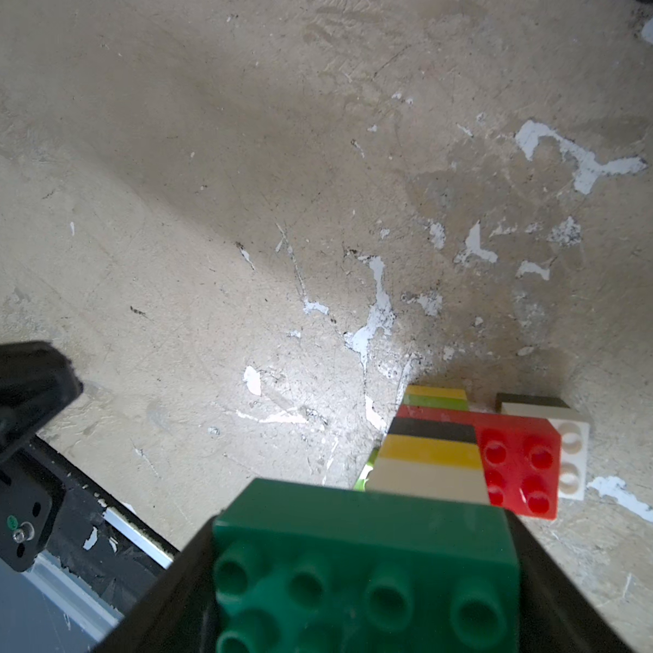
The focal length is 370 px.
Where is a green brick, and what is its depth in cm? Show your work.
Position in the image: (356, 572)
Endpoints: (214, 565), (518, 565)
Span in the image = 518 − 214 = 304 px
Physical span ≈ 6.2 cm
Depth = focal length × physical span ÷ span in the image = 370 × 6.2 ÷ 304 = 7.5 cm
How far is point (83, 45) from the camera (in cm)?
24.3
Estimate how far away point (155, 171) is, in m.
0.236
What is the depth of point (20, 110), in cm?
25.8
